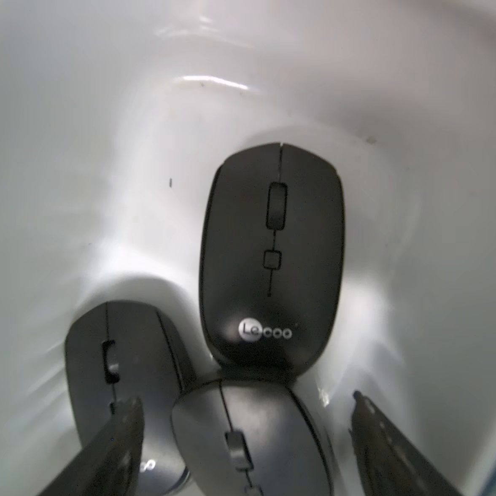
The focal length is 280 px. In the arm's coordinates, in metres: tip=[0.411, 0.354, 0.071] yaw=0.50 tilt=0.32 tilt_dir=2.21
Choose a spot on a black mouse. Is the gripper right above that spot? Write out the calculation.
Black mouse: at (251, 443)
Going straight down, the gripper lands at: (249, 397)
Gap right in the image ≈ 0.000 m
Gap up in the image ≈ -0.016 m
Image right, in the arm's axes = (cos(yaw), sin(yaw)) = (cos(0.50), sin(0.50)) = (0.878, 0.479)
Image up, in the arm's axes = (-sin(yaw), cos(yaw)) = (-0.479, 0.878)
Move = gap right · image right + gap up · image up = 0.000 · (0.878, 0.479) + (-0.016) · (-0.479, 0.878) = (0.008, -0.014) m
Target = tip + move = (0.411, 0.354) + (0.008, -0.014) = (0.419, 0.340) m
Length of the move = √(0.008² + (-0.014)²) = 0.016 m
Lined up (within 0.02 m)? 0.016 < 0.02, so yes
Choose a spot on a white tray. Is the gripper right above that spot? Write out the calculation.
White tray: at (24, 131)
Going straight down, the gripper lands at: (249, 397)
Gap right in the image ≈ -0.071 m
Gap up in the image ≈ 0.084 m
Image right, in the arm's axes = (cos(yaw), sin(yaw)) = (cos(0.50), sin(0.50)) = (0.878, 0.479)
Image up, in the arm's axes = (-sin(yaw), cos(yaw)) = (-0.479, 0.878)
Move = gap right · image right + gap up · image up = -0.071 · (0.878, 0.479) + 0.084 · (-0.479, 0.878) = (-0.103, 0.040) m
Target = tip + move = (0.411, 0.354) + (-0.103, 0.040) = (0.308, 0.394) m
Length of the move = √((-0.103)² + 0.040²) = 0.110 m
Lined up (within 0.02 m)? 0.110 ≥ 0.02, so no
